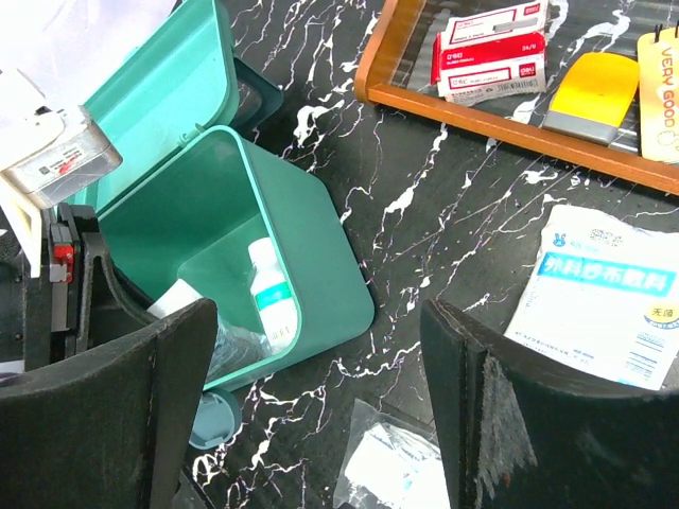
Q: Quick check: fingertips to the white bottle near (270, 288), along the approach axis, how far?
A: 11.4 centimetres.
Q: How big is the sideways gap from the hand to the white bottle near (270, 288), and which way?
A: Left 4.6 centimetres.
